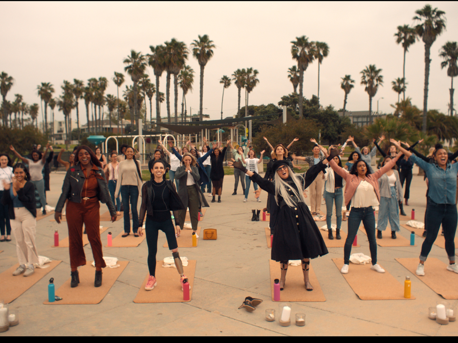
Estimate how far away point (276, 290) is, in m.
4.680
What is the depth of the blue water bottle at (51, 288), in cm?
461.3
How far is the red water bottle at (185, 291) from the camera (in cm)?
469.5
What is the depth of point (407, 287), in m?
4.703
